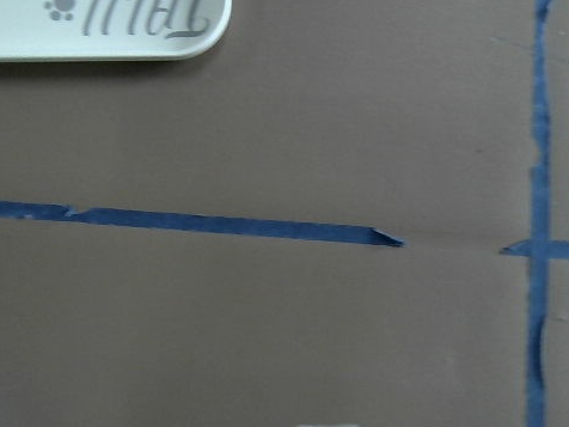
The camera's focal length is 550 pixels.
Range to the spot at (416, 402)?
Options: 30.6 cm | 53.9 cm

30.6 cm

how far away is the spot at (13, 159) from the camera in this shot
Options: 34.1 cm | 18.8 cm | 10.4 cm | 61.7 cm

34.1 cm

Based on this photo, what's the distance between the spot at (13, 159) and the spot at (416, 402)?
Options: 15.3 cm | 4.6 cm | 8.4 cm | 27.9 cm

27.9 cm

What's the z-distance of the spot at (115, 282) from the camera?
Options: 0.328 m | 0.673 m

0.328 m

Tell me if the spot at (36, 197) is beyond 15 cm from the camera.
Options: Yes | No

Yes

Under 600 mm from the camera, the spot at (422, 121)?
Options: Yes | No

Yes

